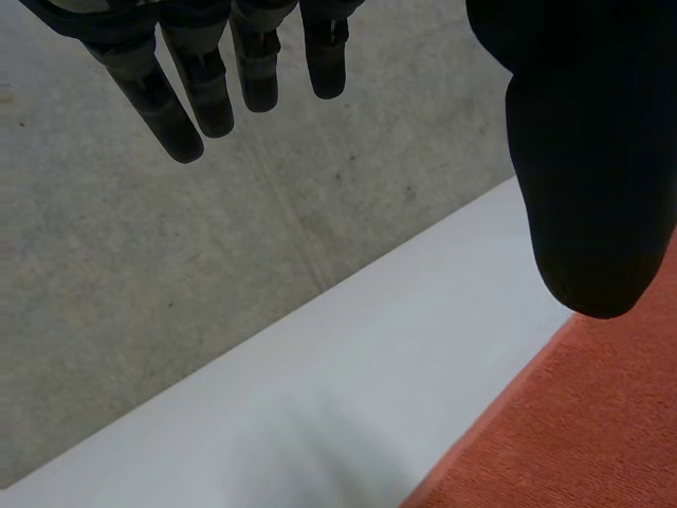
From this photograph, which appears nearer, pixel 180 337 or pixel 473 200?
pixel 180 337

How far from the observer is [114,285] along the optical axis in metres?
0.54

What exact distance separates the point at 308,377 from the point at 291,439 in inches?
3.45

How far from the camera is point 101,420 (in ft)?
1.78

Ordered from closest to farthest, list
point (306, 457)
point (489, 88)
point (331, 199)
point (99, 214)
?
point (306, 457), point (99, 214), point (331, 199), point (489, 88)

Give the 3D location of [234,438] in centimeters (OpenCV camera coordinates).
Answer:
(-9.5, 16.4, 37.4)

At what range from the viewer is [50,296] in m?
0.51

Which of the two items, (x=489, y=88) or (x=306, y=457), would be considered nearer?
(x=306, y=457)

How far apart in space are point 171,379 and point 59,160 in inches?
12.46

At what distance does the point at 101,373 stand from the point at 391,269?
16.46 inches

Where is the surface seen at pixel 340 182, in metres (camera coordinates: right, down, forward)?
(0.001, -0.119, 0.661)

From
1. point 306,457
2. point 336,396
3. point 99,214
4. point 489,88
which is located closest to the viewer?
point 306,457

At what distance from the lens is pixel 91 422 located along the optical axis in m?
0.54

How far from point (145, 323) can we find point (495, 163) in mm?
666

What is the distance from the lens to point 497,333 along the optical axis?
0.34 meters

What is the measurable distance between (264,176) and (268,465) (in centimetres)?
40.8

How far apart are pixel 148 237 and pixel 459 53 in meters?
0.61

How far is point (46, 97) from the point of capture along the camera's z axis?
0.49 meters

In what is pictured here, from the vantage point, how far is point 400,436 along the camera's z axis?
0.28 m

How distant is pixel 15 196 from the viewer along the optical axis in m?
0.49

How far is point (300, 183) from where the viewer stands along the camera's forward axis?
0.63m

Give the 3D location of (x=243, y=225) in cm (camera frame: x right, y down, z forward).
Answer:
(-13.9, -4.6, 60.3)

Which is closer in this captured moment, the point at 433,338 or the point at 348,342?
the point at 433,338
